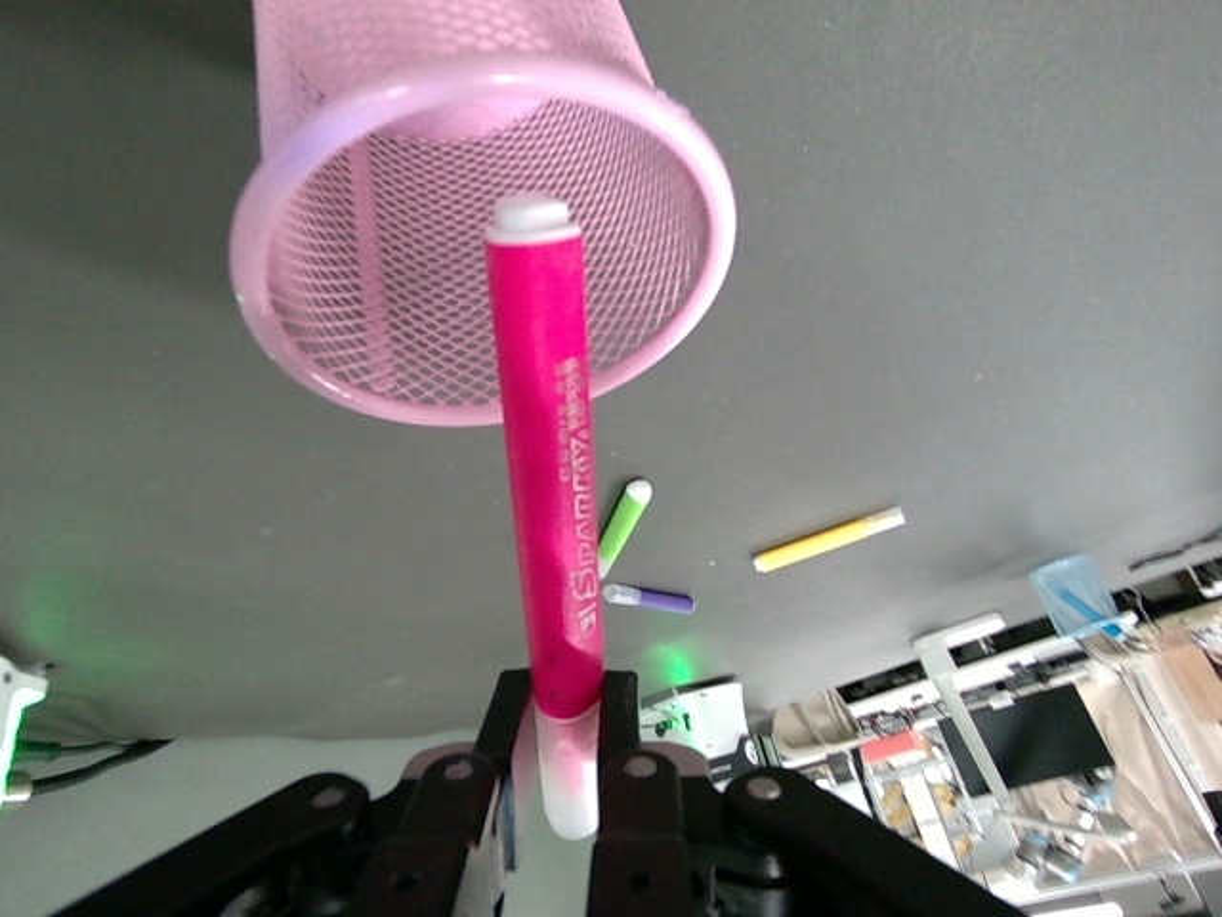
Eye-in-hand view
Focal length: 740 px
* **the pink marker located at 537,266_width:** 1.4 cm
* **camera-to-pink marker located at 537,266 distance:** 10.5 cm
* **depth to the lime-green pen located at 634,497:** 44.6 cm
